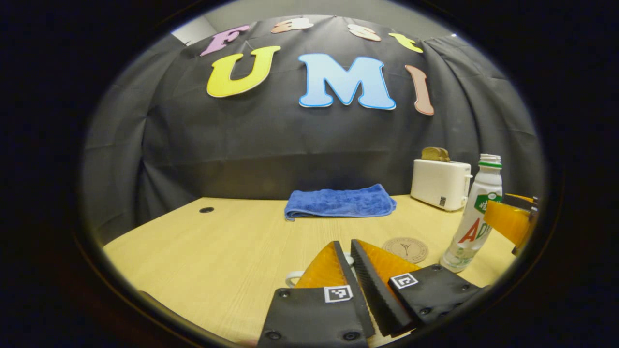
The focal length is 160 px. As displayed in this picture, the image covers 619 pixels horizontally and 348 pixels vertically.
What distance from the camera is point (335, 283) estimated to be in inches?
2.65

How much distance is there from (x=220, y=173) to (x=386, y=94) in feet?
2.66

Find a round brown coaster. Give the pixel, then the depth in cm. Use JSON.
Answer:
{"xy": [405, 249], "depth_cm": 21.8}

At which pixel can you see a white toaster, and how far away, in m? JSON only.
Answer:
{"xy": [440, 183], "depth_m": 0.366}

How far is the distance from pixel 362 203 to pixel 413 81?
2.392 ft

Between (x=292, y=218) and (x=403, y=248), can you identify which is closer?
(x=403, y=248)

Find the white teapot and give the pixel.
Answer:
(292, 276)

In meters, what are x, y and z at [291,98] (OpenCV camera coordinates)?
(-0.070, -0.349, 0.532)

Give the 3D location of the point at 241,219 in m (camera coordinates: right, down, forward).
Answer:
(-0.208, 0.150, 0.415)

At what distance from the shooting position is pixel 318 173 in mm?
580

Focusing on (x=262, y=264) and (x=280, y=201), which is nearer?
(x=262, y=264)

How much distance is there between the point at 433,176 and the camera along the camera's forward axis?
40.1 cm

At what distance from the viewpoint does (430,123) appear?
52.2cm

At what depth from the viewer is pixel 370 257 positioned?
3.76 inches

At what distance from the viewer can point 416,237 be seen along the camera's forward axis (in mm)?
257

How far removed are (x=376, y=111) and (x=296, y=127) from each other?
1.098 ft

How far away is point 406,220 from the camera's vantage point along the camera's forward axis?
347mm

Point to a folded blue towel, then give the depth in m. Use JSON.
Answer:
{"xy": [338, 202], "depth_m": 0.479}

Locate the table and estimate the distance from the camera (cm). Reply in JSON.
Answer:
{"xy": [217, 251], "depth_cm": 23.8}

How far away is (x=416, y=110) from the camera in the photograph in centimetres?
51.7

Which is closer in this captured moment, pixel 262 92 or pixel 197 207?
pixel 197 207

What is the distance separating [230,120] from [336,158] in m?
0.47
